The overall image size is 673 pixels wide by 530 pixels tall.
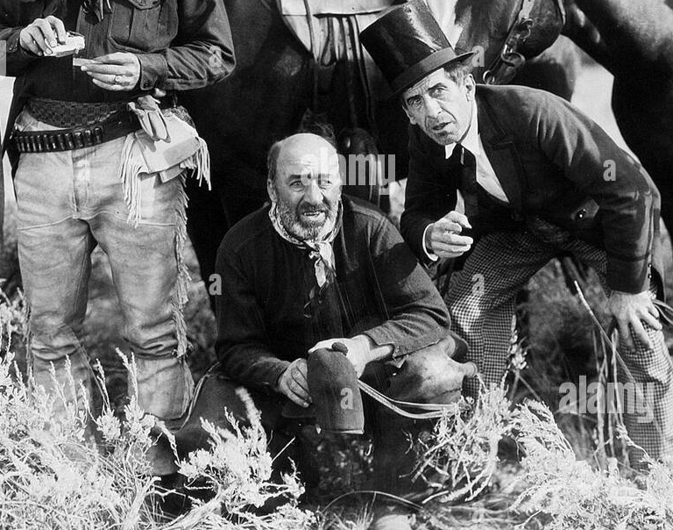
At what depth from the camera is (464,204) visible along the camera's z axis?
179 inches

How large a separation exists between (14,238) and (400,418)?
7.61ft

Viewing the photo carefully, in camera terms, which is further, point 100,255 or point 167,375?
point 100,255

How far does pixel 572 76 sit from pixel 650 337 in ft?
4.80

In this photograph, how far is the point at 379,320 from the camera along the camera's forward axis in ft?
14.4

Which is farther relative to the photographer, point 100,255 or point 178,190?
point 100,255

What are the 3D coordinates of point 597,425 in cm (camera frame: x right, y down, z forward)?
(106, 65, 493)

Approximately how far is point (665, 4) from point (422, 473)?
2146mm

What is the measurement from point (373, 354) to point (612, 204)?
3.28ft

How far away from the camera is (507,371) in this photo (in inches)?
196

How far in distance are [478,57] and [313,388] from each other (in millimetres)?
1473

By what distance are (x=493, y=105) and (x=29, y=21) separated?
1.73 meters

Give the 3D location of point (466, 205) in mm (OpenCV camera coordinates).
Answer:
(488, -222, 4502)

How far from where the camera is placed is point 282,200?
4305 mm

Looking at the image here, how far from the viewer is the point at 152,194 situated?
438 centimetres

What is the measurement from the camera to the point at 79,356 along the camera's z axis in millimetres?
4599

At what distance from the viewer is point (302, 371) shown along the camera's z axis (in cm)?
416

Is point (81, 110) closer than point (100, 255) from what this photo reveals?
Yes

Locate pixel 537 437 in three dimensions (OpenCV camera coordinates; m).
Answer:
(0.78, 0.66, 4.67)

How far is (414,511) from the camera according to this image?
4483mm

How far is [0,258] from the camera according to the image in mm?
4986
